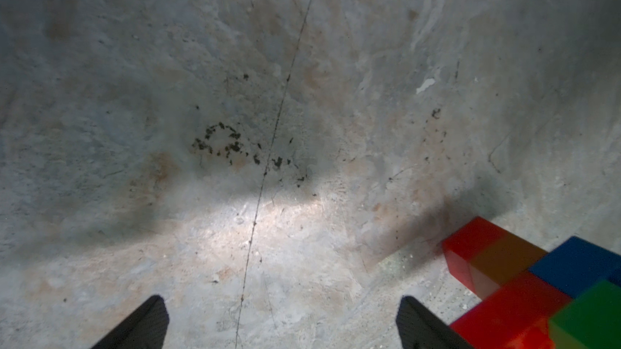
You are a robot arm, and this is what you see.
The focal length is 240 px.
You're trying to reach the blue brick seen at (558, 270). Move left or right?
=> From what I can see, right.
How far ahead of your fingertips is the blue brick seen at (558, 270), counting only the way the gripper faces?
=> I'd say 0.029 m.
